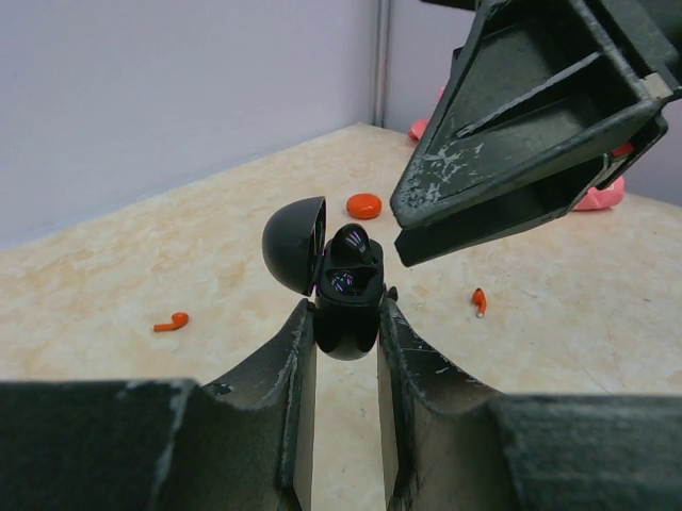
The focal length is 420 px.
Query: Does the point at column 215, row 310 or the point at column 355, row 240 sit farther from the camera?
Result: The point at column 215, row 310.
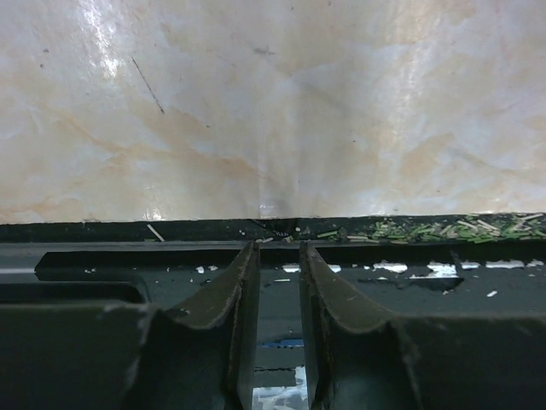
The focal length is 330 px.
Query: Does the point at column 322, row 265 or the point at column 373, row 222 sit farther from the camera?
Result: The point at column 373, row 222.
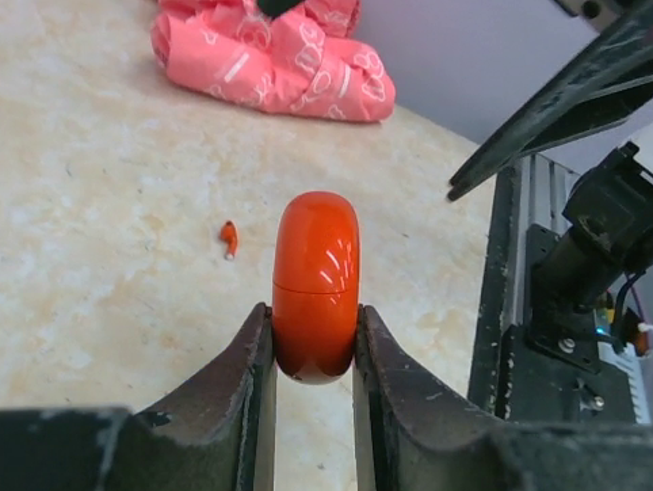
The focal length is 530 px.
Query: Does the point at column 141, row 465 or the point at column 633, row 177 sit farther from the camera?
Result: The point at column 633, row 177.
